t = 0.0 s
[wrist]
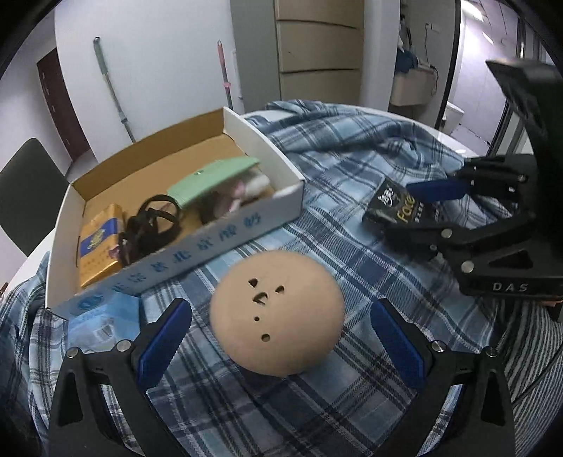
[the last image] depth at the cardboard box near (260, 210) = 0.151 metres
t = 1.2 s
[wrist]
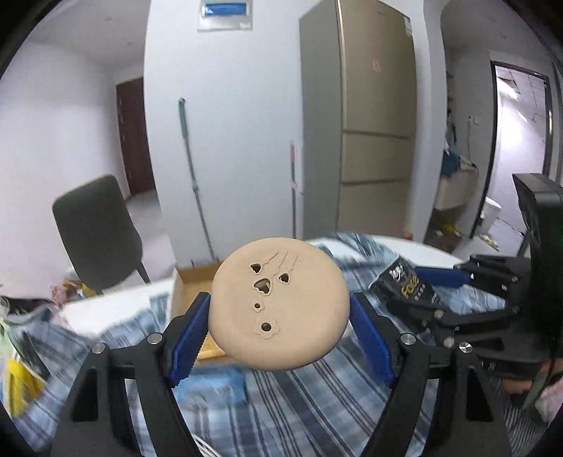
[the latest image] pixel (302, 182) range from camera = 1.498 metres
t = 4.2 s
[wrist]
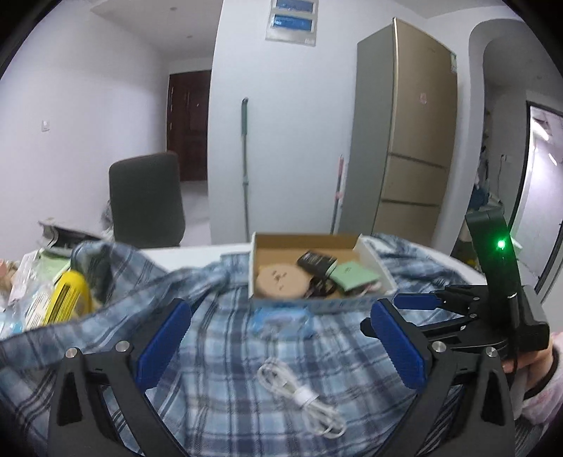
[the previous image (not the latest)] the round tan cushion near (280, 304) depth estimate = 0.111 metres
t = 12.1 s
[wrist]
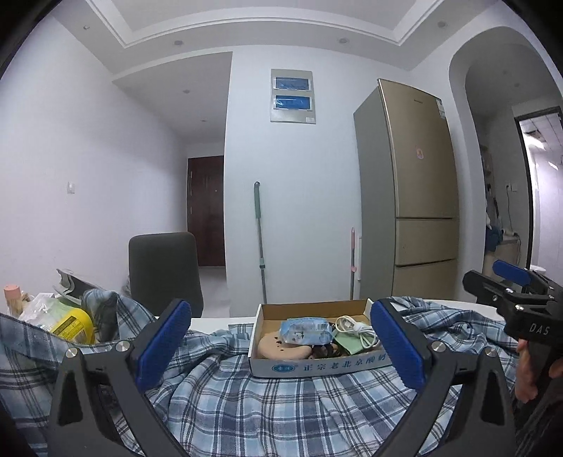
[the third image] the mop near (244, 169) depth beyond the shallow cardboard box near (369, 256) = 0.919 metres
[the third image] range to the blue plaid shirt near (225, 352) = 0.249 metres
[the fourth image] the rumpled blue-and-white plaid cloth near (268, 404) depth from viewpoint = 0.218 metres
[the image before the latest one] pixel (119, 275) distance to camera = 0.220 metres
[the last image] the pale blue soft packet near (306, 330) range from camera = 0.283 metres
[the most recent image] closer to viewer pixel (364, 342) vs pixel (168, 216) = Pixel (364, 342)
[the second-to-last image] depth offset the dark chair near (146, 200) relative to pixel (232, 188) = -0.545 metres
